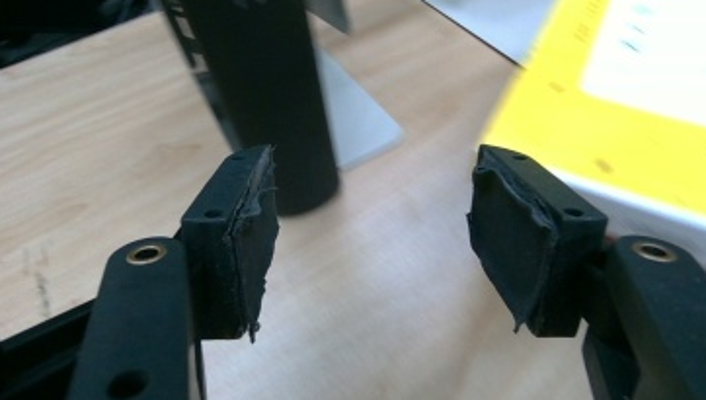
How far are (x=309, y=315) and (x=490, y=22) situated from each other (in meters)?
0.23

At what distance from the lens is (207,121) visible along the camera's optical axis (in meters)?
0.26

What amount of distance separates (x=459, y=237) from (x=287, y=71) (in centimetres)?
10.0

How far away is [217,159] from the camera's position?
233 millimetres

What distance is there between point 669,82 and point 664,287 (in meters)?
0.11

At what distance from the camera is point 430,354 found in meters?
0.16

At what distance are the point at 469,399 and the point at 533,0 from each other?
26.5cm

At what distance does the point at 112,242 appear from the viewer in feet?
0.68

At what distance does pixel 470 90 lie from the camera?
24.3cm

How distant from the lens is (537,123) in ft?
0.43

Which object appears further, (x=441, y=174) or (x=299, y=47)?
(x=441, y=174)

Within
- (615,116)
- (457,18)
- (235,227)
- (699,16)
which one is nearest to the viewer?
(235,227)

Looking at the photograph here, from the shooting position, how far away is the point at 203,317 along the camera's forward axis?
8.0 centimetres

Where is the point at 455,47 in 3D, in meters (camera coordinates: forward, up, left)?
(0.270, 0.098, -0.066)

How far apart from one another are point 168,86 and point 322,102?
0.547ft

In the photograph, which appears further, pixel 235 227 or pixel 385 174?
pixel 385 174

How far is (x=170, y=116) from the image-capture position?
10.35 inches

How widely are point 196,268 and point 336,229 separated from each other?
0.395 feet

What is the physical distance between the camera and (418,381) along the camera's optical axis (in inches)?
5.98

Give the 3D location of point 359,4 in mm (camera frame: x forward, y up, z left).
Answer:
(316, 147, -5)

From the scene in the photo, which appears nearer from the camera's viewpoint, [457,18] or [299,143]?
[299,143]

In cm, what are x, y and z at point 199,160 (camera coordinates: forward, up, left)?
(23.5, 2.2, 8.6)

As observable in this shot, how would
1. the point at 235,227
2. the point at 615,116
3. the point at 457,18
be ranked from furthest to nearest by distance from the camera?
the point at 457,18 → the point at 615,116 → the point at 235,227
